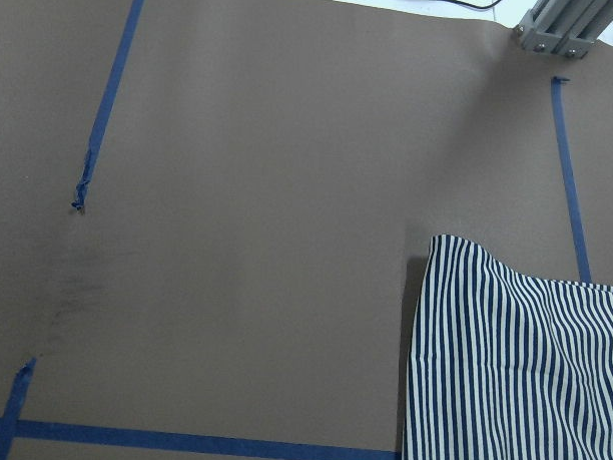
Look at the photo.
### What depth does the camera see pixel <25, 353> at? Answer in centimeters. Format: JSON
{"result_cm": 30.1}

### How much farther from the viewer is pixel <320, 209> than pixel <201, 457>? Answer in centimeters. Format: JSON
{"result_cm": 7.8}

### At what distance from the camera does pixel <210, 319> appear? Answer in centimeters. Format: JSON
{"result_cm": 32.4}

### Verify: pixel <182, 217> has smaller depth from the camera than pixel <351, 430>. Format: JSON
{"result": false}

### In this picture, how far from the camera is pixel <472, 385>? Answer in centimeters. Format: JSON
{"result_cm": 32.3}

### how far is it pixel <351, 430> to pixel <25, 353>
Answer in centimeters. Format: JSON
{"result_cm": 21.8}

